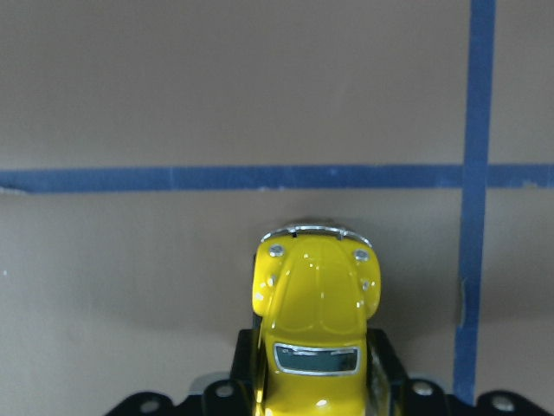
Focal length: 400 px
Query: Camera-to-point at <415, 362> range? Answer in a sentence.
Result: It's 179 mm away.
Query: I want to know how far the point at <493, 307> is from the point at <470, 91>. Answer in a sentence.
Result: It's about 94 mm.
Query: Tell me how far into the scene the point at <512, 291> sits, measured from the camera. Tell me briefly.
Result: About 176 mm.
